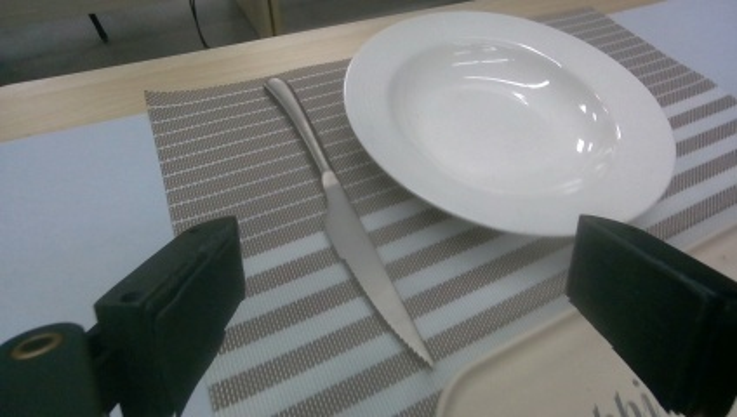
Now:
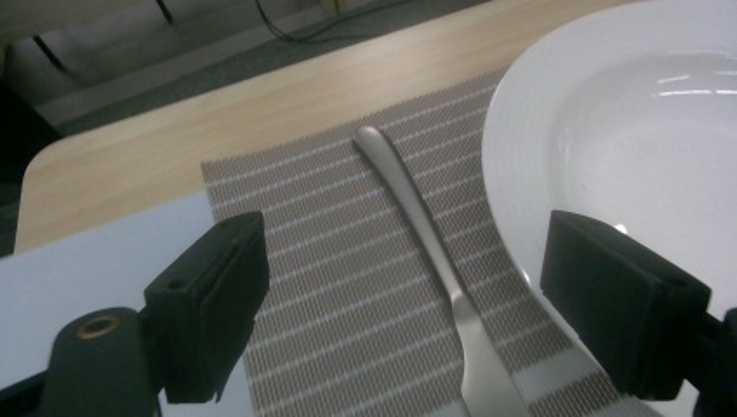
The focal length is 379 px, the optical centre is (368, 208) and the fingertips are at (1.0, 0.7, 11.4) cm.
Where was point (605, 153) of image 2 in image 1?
[434, 101]
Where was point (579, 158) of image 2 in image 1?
[415, 101]
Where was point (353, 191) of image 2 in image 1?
[262, 118]
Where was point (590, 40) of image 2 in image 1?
[420, 32]
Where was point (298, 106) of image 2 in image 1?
[225, 72]
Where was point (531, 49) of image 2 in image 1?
[376, 35]
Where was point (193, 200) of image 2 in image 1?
[136, 118]
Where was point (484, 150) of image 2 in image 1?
[345, 93]
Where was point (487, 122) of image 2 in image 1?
[346, 76]
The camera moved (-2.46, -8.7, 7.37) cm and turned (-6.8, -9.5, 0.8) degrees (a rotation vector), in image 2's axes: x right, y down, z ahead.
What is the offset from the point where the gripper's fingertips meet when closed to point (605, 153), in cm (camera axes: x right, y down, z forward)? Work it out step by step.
In image 1: (434, 101)
Lens distortion: small
Without the rotation = (434, 101) rotated by (6.8, 9.5, -0.8) degrees = (504, 43)
Parallax in y = 43 - 153 = -110 px
Pixels from centre = 43 - 208 = -165 px
Depth = (focal length * move down - pixels from centre * move ahead) / parallax = (379 * (-8.7) - (-165) * 7.37) / (-110) = (-3297.3 - (-1216.05)) / (-110) = -2081.25 / (-110) = 18.9 cm
Right of the camera = (x - centre x) * depth / focal length = (605 - 368) * 18.9 / 379 = 11.8 cm
Down from the camera = (y - centre y) * depth / focal length = (153 - 208) * 18.9 / 379 = -2.7 cm
From the fingertips = (right, down, depth) - fingertips = (11.8, -2.7, 18.9) - (1.0, 0.7, 11.4) = (10.8, -3.4, 7.5) cm
Is that point where the fingertips would close? no
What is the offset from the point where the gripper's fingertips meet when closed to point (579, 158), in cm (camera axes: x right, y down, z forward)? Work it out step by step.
In image 1: (415, 101)
Lens distortion: small
Without the rotation = (415, 101) rotated by (6.8, 9.5, -0.8) degrees = (482, 44)
Parallax in y = 44 - 158 = -114 px
Pixels from centre = 44 - 208 = -164 px
Depth = (focal length * move down - pixels from centre * move ahead) / parallax = (379 * (-8.7) - (-164) * 7.37) / (-114) = (-3297.3 - (-1208.68)) / (-114) = -2088.62 / (-114) = 18.3 cm
Right of the camera = (x - centre x) * depth / focal length = (579 - 368) * 18.3 / 379 = 10.2 cm
Down from the camera = (y - centre y) * depth / focal length = (158 - 208) * 18.3 / 379 = -2.4 cm
From the fingertips = (right, down, depth) - fingertips = (10.2, -2.4, 18.3) - (1.0, 0.7, 11.4) = (9.2, -3.1, 6.9) cm
Is that point where the fingertips would close? no
